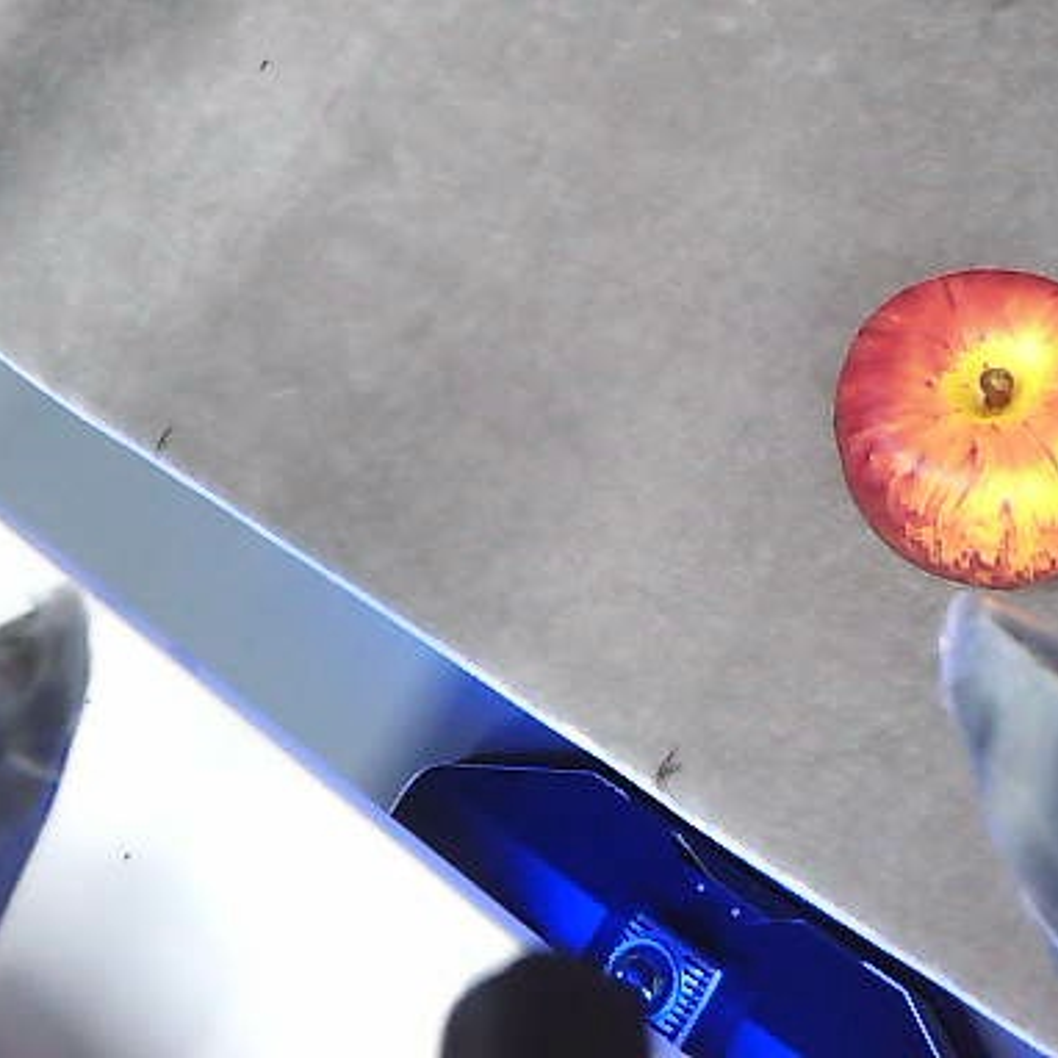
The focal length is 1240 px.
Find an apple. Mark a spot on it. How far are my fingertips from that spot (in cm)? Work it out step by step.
Where the fingertips would meet: pixel (525, 630), depth ≈ 13.4 cm
Apple: pixel (995, 425), depth ≈ 27.4 cm
Forward = object depth − fingertip depth = 27.4 − 13.4 = 14.0 cm
Right of the fingertips ≈ 10.3 cm
Down from the fingertips ≈ -1.8 cm
Total distance = √(forward² + right² + down²) = √(14.0² + 10.3² + (-1.8)²) = 17.5 cm
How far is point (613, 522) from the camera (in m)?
0.369
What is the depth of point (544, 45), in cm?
44.9
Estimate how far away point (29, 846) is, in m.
0.116
